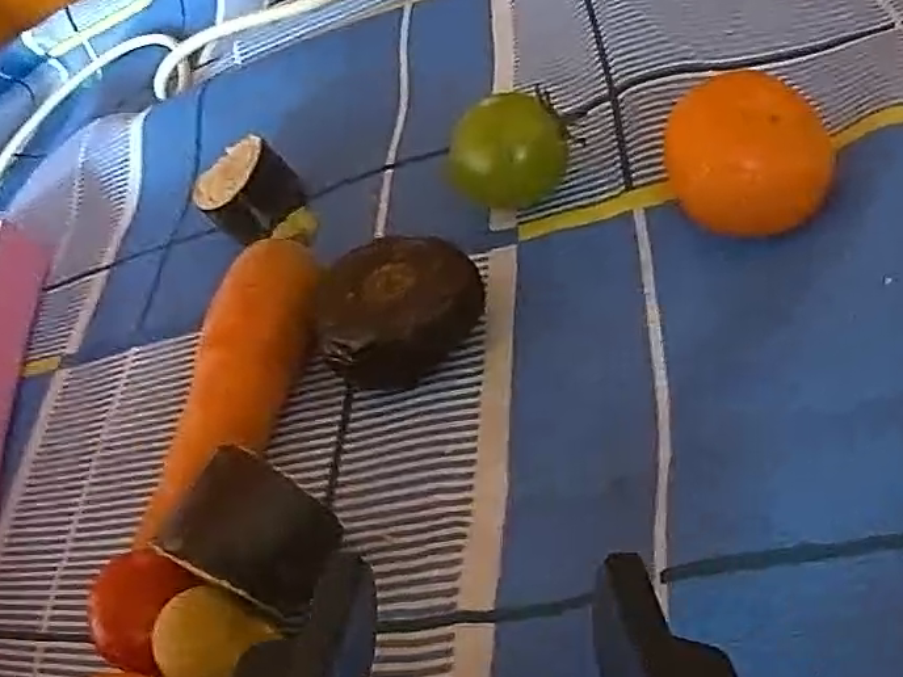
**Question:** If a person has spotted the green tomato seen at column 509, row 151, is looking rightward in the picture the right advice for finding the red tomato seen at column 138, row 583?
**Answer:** No

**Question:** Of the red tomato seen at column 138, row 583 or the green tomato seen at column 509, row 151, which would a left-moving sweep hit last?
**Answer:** The red tomato

